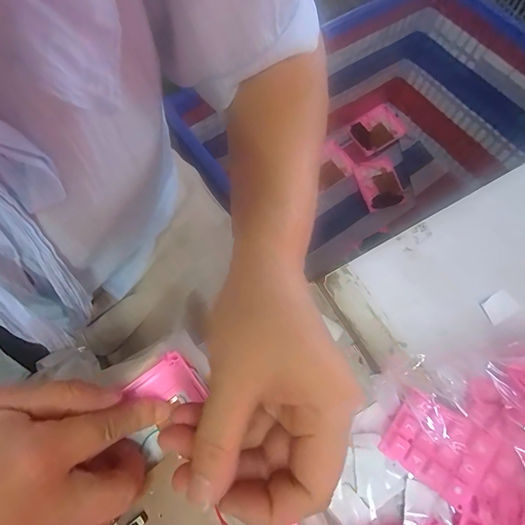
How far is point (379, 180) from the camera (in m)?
1.114
